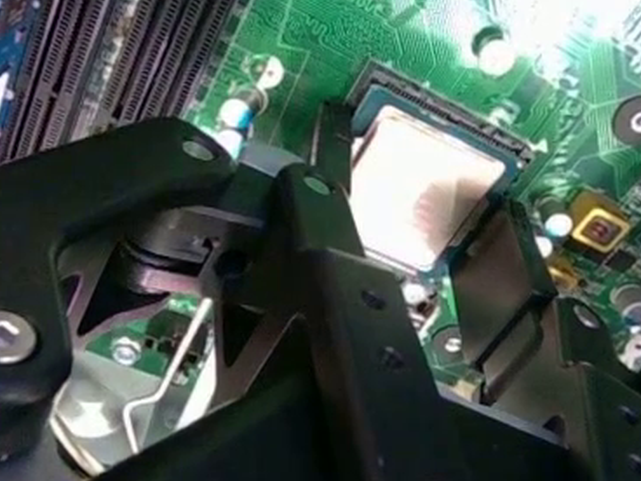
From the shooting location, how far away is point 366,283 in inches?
3.56

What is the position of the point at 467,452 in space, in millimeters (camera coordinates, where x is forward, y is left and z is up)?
(82, -18, -25)

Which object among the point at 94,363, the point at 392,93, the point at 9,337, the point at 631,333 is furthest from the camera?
the point at 94,363

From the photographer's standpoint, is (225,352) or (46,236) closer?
(46,236)

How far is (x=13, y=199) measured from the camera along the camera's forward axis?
0.082m

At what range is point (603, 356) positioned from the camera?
112 millimetres

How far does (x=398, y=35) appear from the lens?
138 mm

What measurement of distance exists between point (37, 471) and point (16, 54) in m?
0.090

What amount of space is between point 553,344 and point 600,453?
3.1 cm

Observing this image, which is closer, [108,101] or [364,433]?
[364,433]

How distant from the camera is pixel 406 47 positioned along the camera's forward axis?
0.457ft

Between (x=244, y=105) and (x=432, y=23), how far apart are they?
4.1 cm

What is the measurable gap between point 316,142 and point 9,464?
3.19 inches

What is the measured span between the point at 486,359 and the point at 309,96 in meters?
0.065

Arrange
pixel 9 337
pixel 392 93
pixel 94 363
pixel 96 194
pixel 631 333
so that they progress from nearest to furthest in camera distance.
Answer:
pixel 9 337 < pixel 96 194 < pixel 392 93 < pixel 631 333 < pixel 94 363

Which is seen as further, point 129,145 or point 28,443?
point 129,145

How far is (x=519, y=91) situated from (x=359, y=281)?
75 millimetres

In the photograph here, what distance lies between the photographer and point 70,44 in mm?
137

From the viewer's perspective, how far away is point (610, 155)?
0.496ft

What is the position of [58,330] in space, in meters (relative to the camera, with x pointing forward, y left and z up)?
(0.070, 0.026, -0.009)

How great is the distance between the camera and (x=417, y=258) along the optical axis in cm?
16.3

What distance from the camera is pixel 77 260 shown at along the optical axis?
3.44 inches

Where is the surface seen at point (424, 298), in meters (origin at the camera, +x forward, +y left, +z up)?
(0.174, -0.026, -0.015)
